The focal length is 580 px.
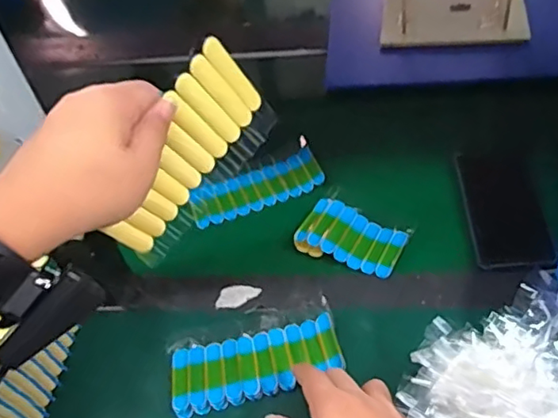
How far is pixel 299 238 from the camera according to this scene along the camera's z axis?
23.77 inches

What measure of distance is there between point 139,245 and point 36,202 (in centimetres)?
12.6

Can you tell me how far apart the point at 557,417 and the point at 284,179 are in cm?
43.0

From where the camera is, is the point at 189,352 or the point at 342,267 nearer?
the point at 189,352

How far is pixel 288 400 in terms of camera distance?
1.600ft

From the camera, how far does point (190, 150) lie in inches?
17.41

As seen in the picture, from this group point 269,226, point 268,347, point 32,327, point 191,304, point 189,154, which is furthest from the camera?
point 269,226

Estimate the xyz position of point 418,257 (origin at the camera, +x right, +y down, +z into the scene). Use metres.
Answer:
(0.142, 0.051, 0.583)

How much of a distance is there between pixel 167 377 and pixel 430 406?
0.241 m

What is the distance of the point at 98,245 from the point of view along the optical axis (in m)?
0.541

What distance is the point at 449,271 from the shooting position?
0.563m

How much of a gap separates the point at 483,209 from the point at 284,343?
10.10 inches

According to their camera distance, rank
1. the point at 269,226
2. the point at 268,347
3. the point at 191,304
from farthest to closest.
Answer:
the point at 269,226, the point at 191,304, the point at 268,347

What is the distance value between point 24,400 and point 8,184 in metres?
0.260

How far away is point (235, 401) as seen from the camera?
1.620 ft

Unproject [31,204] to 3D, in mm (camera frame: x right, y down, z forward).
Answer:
(-132, 0, 329)

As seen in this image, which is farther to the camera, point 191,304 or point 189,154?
point 191,304

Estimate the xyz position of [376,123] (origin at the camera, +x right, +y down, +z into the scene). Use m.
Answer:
(0.122, -0.102, 0.743)

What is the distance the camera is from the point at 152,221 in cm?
44.9

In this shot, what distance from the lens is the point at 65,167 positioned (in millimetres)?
340

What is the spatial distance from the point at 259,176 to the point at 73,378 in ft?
1.015

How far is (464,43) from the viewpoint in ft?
2.790

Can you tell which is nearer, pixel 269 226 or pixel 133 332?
pixel 133 332
